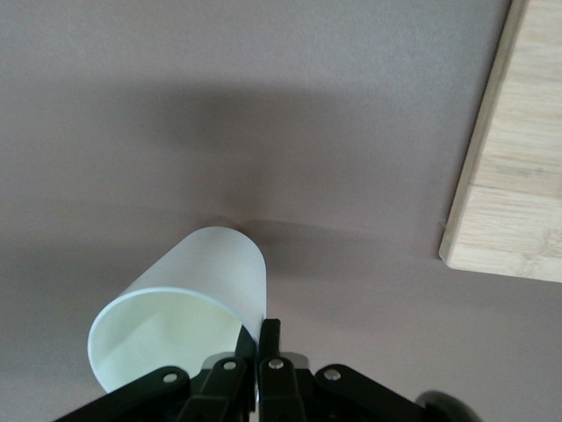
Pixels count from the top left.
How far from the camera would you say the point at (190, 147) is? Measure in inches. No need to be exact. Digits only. 8
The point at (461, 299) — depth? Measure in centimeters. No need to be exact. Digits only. 23
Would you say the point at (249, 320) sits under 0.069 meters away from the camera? No.
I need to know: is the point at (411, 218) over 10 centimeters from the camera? Yes.
